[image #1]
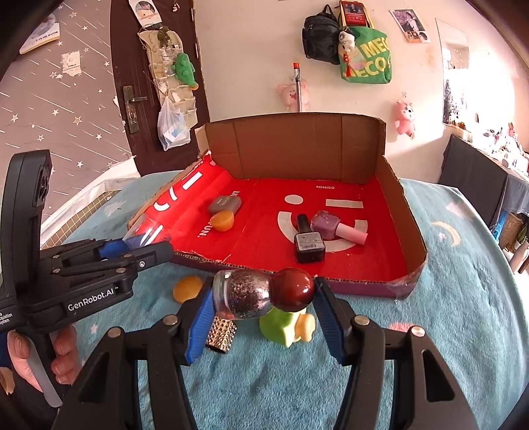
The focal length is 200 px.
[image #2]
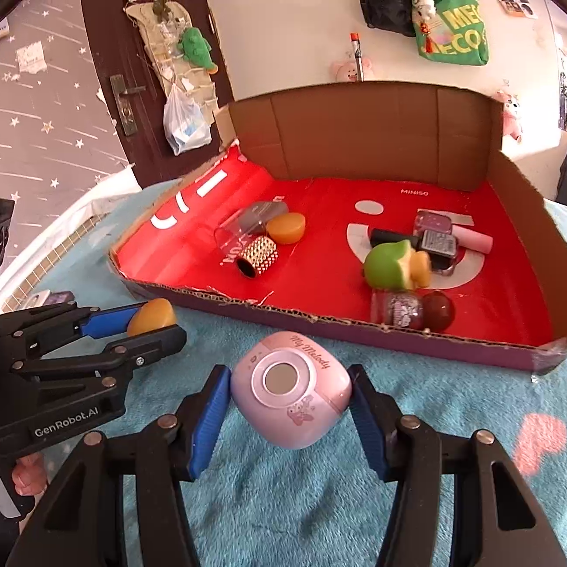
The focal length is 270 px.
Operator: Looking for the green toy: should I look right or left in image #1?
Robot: left
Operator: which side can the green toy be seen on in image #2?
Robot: right
